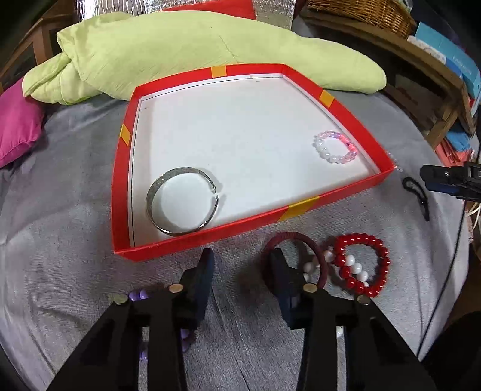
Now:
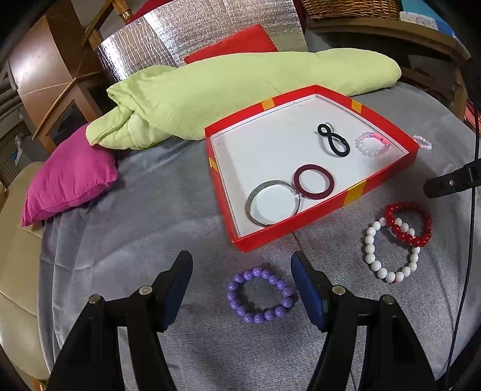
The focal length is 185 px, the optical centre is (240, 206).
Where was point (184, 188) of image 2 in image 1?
[92, 158]
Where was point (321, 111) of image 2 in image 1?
[281, 93]
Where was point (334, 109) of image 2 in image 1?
[297, 96]
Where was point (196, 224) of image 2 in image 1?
[91, 211]
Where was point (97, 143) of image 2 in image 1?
[29, 94]
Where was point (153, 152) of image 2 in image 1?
[81, 109]
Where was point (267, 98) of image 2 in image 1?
[219, 65]
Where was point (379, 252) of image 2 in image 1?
hidden
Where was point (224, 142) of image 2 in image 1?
[152, 107]
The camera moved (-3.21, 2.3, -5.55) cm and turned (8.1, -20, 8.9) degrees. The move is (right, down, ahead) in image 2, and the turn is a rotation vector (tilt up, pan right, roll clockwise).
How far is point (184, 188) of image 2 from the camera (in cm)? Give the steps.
Match in image 1: (92, 158)
Lens distortion: too large to triangulate
Depth by eye ≈ 29.4 cm
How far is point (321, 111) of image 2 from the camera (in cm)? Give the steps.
Match in image 1: (281, 93)
Lens distortion: too large to triangulate
Depth by eye ≈ 28.9 cm
